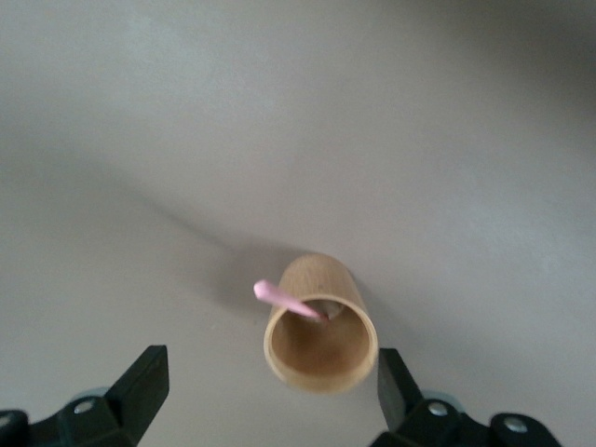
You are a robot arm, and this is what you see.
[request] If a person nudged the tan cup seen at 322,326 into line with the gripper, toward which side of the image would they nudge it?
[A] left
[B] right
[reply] [A] left
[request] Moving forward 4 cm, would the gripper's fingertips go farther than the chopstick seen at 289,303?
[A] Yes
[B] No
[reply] [B] No
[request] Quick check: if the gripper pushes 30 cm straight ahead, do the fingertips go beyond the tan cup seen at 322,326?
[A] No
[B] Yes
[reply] [B] Yes
